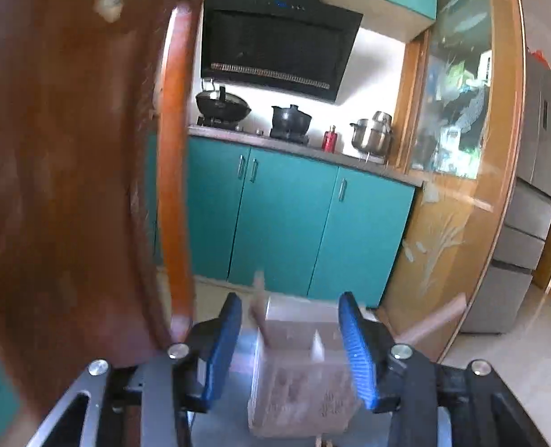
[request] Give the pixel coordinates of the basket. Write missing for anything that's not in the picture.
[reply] [300, 380]
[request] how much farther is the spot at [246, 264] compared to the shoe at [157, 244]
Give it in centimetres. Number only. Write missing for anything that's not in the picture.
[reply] missing
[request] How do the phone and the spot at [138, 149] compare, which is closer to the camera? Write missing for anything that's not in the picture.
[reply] missing
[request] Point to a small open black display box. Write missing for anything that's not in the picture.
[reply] missing
